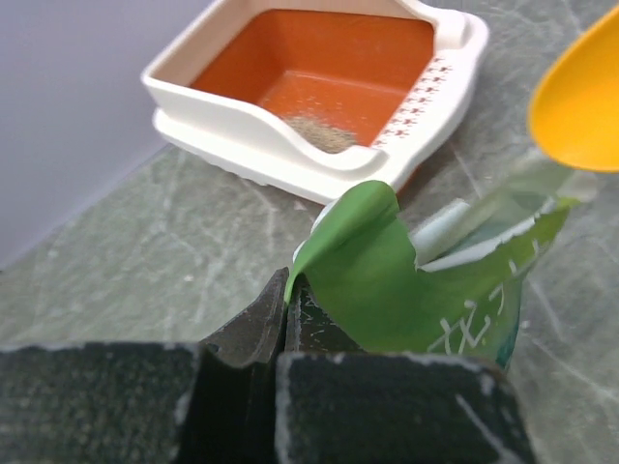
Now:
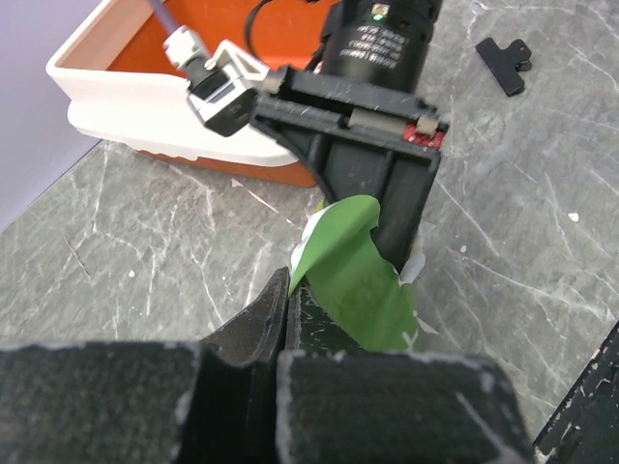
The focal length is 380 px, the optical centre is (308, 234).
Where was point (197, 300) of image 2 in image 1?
hidden
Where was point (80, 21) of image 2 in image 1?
[177, 29]
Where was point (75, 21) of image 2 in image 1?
[173, 29]
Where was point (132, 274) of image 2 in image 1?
[188, 278]
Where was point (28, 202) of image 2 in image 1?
[107, 189]
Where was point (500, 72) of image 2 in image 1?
hidden
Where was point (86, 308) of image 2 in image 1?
[143, 303]
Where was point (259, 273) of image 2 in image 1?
hidden
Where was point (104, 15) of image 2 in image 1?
[200, 29]
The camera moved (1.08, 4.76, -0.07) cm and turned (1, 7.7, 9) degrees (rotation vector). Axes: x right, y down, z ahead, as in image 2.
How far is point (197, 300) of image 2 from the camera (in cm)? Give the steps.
Same point in image 1: hidden, so can't triangulate
Depth ≈ 43.9 cm
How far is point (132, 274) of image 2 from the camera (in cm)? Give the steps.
Same point in image 1: (188, 278)
Lens distortion: small
With the camera's turn undone = (188, 278) rotated by (-1, -7.7, -9) degrees = (138, 311)
Disparity in y = 311 − 274 = 37 px
Pixels from centre = 311 − 234 = 77 px
Depth = (focal length × move down − pixels from centre × move ahead) ÷ disparity = (380 × 4.76 − 77 × (-0.07)) ÷ 37 = (1808.8 − (-5.39)) ÷ 37 = 1814.19 ÷ 37 = 49.0 cm
